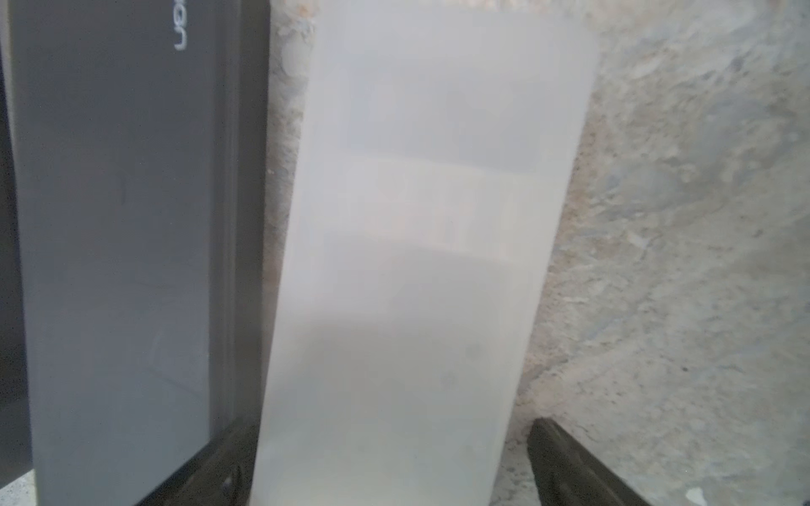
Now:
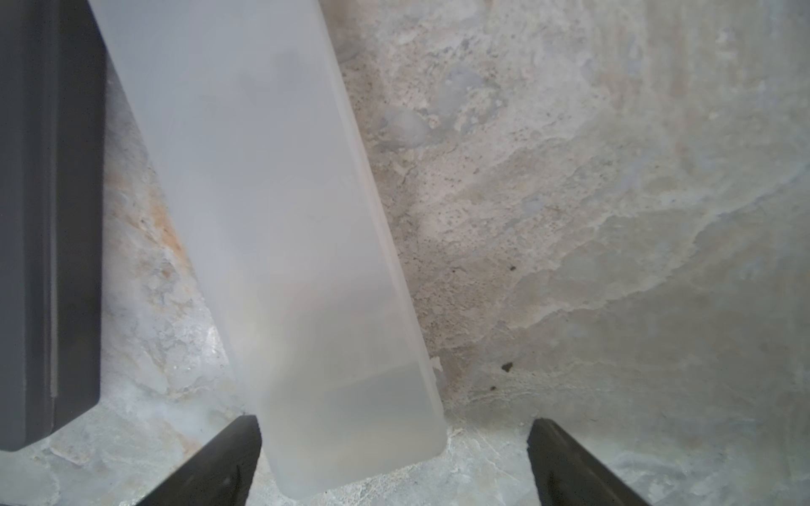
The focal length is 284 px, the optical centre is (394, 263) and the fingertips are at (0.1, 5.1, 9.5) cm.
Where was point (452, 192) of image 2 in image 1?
[719, 264]
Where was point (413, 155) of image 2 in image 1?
[657, 220]
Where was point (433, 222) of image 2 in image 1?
[690, 306]
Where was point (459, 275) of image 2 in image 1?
[731, 377]
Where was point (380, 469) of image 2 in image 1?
out of view
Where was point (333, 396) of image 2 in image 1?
out of view
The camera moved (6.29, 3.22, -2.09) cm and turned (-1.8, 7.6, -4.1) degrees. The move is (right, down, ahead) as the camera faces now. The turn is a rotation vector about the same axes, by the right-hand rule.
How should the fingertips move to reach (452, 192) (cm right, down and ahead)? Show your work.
Same point in image 1: (719, 264)
Lens distortion: small
With the camera's turn undone = (719, 264) rotated by (1.8, -7.6, 4.1) degrees = (642, 275)
Parallax in x = 642 - 452 = 190 px
Pixels from centre = 642 - 394 = 248 px
Depth = (focal length * move right - pixels from centre * move ahead) / parallax = (284 * 6.29 - 248 * (-2.09)) / 190 = (1786.36 - (-518.32)) / 190 = 2304.68 / 190 = 12.1 cm
Right of the camera = (x - centre x) * depth / focal length = (452 - 394) * 12.1 / 284 = 2.5 cm
Down from the camera = (y - centre y) * depth / focal length = (192 - 263) * 12.1 / 284 = -3.0 cm
From the fingertips = (right, down, depth) - fingertips = (2.5, -3.0, 12.1) - (0.1, 5.1, 9.5) = (2.4, -8.1, 2.6) cm
Between the fingers? no
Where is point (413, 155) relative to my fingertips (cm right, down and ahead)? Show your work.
Same point in image 1: (657, 220)
Lens distortion: small
With the camera's turn undone = (657, 220) rotated by (1.8, -7.6, 4.1) degrees = (598, 232)
Parallax in x = 598 - 413 = 185 px
Pixels from centre = 598 - 394 = 204 px
Depth = (focal length * move right - pixels from centre * move ahead) / parallax = (284 * 6.29 - 204 * (-2.09)) / 185 = (1786.36 - (-426.36)) / 185 = 2212.72 / 185 = 12.0 cm
Right of the camera: about 0.8 cm
Down from the camera: about -4.3 cm
From the fingertips = (right, down, depth) - fingertips = (0.8, -4.3, 12.0) - (0.1, 5.1, 9.5) = (0.7, -9.4, 2.5) cm
Between the fingers? no
